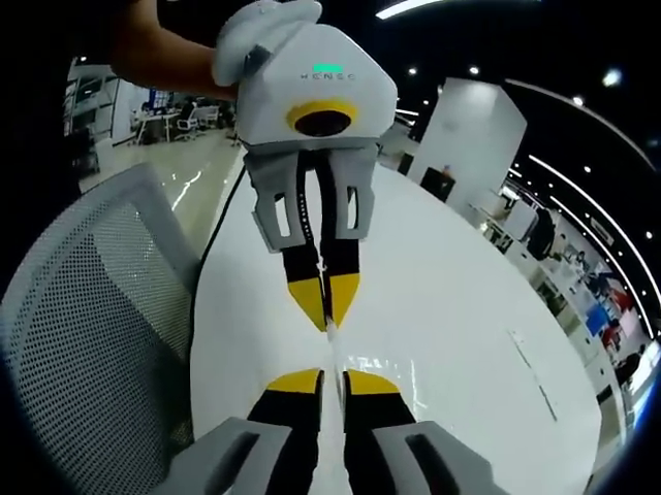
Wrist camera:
range to the spot at (176,116): 326.6 cm
range to the spot at (283,130): 8.2 cm
range to the spot at (332,147): 12.9 cm
range to the spot at (496,220): 187.4 cm
range to the spot at (485,356): 29.0 cm
range to the spot at (503,266): 71.6 cm
measured distance the spot at (485,356) to the spot at (283,130): 42.5 cm
